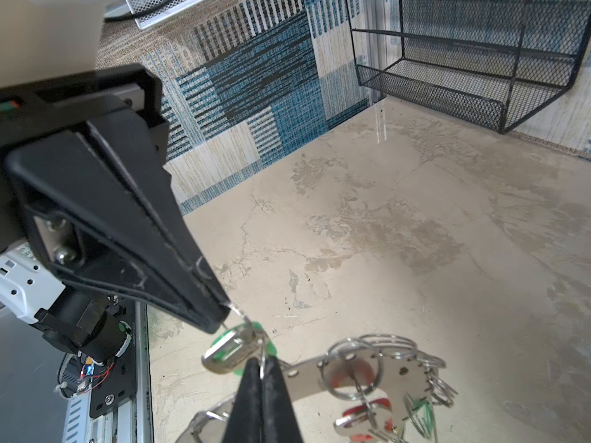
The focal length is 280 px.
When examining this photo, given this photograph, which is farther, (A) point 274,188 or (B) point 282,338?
(A) point 274,188

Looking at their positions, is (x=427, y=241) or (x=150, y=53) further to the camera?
(x=150, y=53)

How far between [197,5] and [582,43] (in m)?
0.597

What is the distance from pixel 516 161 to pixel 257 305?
0.469 meters

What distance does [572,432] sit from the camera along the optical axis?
10.80 inches

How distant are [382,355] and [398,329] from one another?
259mm

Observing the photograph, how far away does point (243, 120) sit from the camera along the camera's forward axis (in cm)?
67.4

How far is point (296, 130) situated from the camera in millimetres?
758

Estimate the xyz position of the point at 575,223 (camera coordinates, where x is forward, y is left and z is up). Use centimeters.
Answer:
(40.1, -35.0, -0.2)

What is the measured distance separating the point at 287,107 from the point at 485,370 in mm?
616

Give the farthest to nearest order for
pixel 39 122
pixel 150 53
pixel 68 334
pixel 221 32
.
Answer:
pixel 221 32, pixel 150 53, pixel 68 334, pixel 39 122

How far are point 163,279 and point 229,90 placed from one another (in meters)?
0.620

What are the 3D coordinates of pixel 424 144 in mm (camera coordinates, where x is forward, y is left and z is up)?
(587, -249, 144)

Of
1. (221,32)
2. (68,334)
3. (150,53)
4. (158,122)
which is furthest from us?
(221,32)

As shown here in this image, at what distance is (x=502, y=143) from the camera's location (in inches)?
20.95

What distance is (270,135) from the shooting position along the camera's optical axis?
73.0cm

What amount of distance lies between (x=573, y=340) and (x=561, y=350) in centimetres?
1.6

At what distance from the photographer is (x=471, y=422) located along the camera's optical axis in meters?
0.291

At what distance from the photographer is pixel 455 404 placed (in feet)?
0.995

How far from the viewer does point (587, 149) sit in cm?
48.1

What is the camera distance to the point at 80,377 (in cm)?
41.3

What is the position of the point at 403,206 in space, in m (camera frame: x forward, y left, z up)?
(0.493, -0.177, 0.023)
